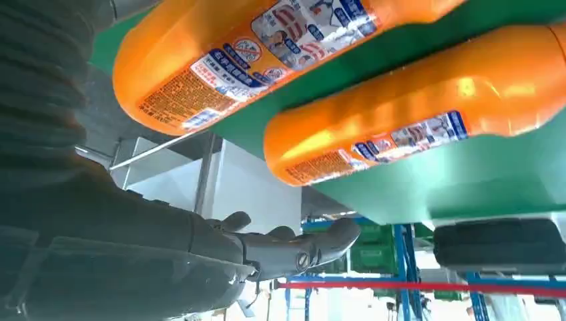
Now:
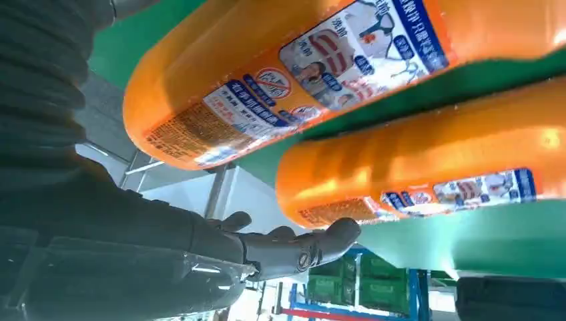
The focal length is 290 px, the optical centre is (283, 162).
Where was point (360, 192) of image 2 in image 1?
[334, 146]
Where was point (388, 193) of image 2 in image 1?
[357, 144]
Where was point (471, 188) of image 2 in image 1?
[419, 132]
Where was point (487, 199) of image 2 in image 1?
[432, 139]
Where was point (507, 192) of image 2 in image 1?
[445, 131]
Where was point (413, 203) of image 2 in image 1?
[377, 150]
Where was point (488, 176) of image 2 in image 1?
[429, 120]
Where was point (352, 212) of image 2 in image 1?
[330, 165]
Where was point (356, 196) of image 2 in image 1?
[331, 150]
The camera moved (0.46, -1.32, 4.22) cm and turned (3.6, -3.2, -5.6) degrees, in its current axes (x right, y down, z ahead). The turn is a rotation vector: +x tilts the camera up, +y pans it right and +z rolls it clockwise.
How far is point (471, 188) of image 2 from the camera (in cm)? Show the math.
Match in image 1: (419, 132)
Lens distortion: small
Without the rotation = (419, 132) rotated by (-3.6, 3.2, 5.6) degrees = (440, 164)
Disparity in x = 440 - 471 = -31 px
Pixels from centre = 440 - 283 = 157 px
Depth = (focal length × move right - pixels from centre × move ahead) / disparity = (290 × 0.46 - 157 × 4.22) / (-31) = (133.4 - 662.54) / (-31) = -529.14 / (-31) = 17.1 cm
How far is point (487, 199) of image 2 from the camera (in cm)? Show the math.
Match in image 1: (432, 139)
Lens distortion: small
Without the rotation = (432, 139) rotated by (-3.6, 3.2, 5.6) degrees = (454, 173)
Disparity in x = 454 - 487 = -33 px
Pixels from centre = 454 - 283 = 171 px
Depth = (focal length × move right - pixels from centre × move ahead) / disparity = (290 × 0.46 - 171 × 4.22) / (-33) = (133.4 - 721.62) / (-33) = -588.22 / (-33) = 17.8 cm
